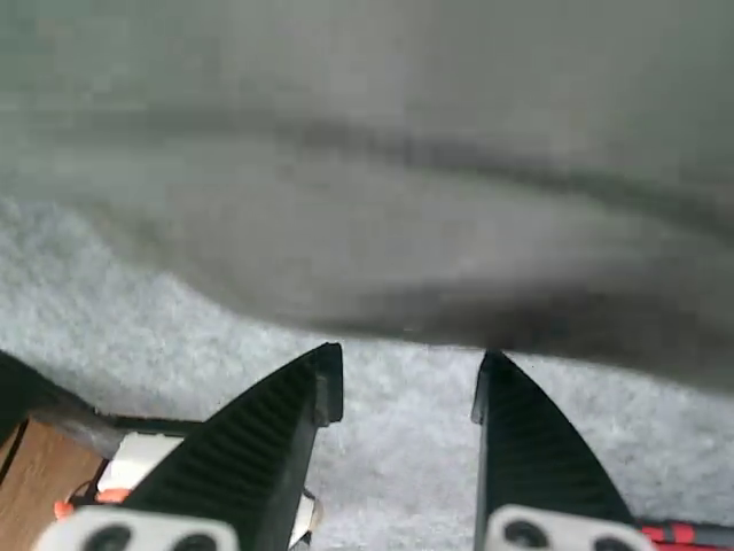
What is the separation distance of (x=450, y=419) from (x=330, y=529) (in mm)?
138

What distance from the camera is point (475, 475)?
225 millimetres

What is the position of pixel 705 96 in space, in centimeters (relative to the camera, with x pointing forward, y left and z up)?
(10.3, -6.5, 3.6)

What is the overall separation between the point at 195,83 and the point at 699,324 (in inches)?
5.83

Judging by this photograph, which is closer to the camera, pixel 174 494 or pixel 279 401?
pixel 174 494

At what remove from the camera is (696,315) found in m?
0.145

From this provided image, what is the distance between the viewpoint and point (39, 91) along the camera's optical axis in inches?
5.11

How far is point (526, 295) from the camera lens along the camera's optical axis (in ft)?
0.491

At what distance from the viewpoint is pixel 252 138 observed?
12.9 cm

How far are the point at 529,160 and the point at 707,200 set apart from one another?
41 millimetres

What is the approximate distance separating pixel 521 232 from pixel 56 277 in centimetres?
15.4

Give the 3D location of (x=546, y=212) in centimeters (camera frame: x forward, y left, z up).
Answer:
(12.9, -4.2, 1.6)

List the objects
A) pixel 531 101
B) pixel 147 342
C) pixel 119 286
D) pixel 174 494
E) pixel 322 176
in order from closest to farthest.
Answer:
pixel 174 494 < pixel 531 101 < pixel 322 176 < pixel 119 286 < pixel 147 342

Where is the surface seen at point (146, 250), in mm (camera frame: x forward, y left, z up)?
(163, 73, 8)

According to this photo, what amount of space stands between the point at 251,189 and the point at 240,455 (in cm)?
7.3

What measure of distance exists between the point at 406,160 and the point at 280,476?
7.6 centimetres

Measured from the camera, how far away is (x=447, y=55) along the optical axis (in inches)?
4.20

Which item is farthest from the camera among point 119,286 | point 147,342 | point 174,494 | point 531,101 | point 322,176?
point 147,342

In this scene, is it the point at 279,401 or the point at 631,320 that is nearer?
the point at 279,401

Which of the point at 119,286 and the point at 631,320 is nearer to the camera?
the point at 631,320

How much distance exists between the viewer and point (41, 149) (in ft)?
0.466

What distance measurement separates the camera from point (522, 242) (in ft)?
0.450

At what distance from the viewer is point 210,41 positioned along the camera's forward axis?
115 mm
